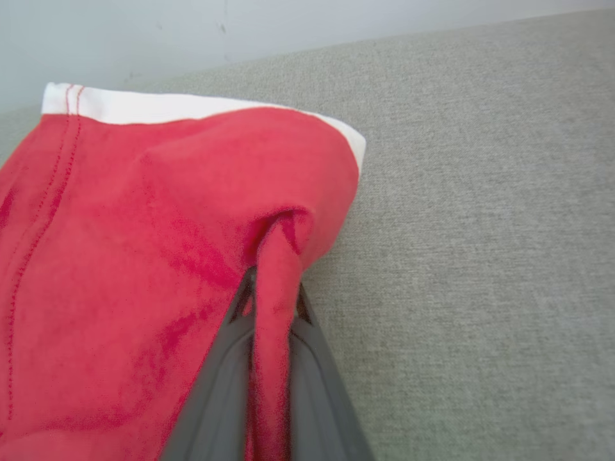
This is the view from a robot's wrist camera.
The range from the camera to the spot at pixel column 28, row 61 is 17.9 inches.
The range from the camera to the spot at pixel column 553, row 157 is 6.7 inches.
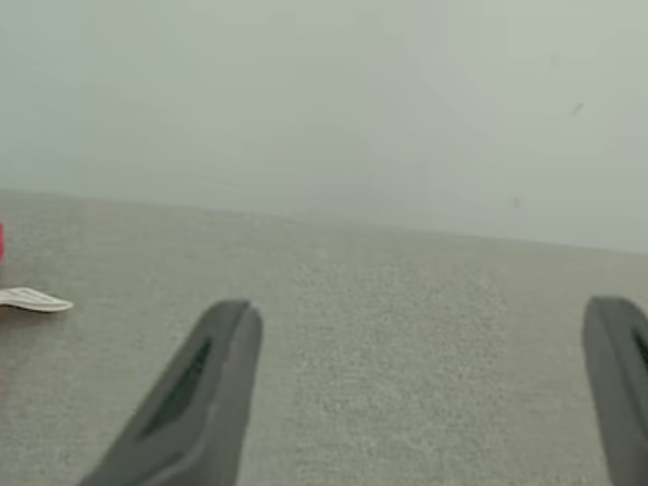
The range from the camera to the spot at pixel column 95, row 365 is 10.6 inches.
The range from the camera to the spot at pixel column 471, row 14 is 23.7 inches.
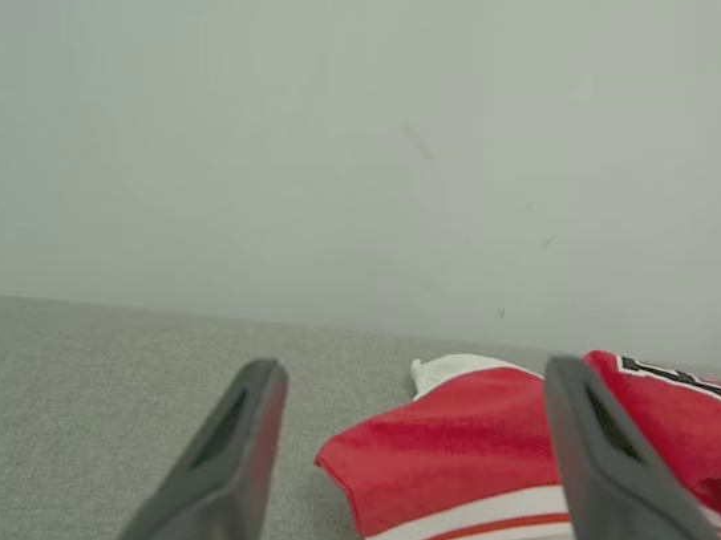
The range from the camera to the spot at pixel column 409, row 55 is 23.6 inches.
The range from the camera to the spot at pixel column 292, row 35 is 23.1 inches.
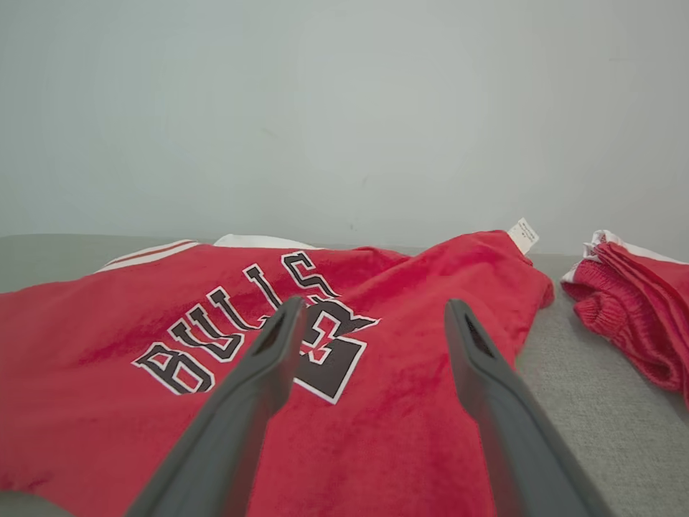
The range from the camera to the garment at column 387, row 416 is 7.4 inches.
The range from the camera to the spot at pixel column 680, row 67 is 17.6 inches.
